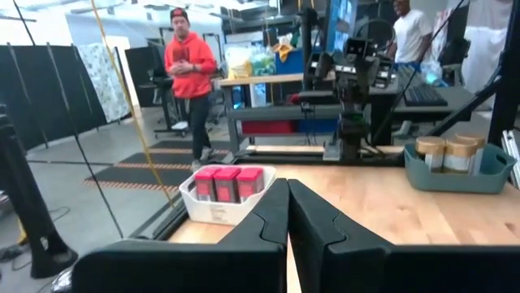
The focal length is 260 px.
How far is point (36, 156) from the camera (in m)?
4.150
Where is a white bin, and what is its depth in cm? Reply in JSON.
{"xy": [217, 212], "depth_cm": 56.0}
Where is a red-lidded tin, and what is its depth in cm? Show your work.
Pixel: (249, 178)
Edge pixels: (238, 185), (264, 183)
Size in pixels = √((264 - 238)² + (185 - 183)²) = 26 px
Physical size ≈ 6.1 cm
Distance = focal length · physical size / size in pixels = 260 · 6.1 / 26 = 61.0 cm
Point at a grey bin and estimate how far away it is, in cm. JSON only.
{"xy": [426, 181], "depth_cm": 61.0}
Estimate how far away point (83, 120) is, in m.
5.348
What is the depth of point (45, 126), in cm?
462.0
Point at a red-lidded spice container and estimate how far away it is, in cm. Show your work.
Pixel: (224, 177)
Edge pixels: (215, 184), (236, 184)
Size in pixels = 236 - 215 = 21 px
Physical size ≈ 5.1 cm
Distance = focal length · physical size / size in pixels = 260 · 5.1 / 21 = 63.1 cm
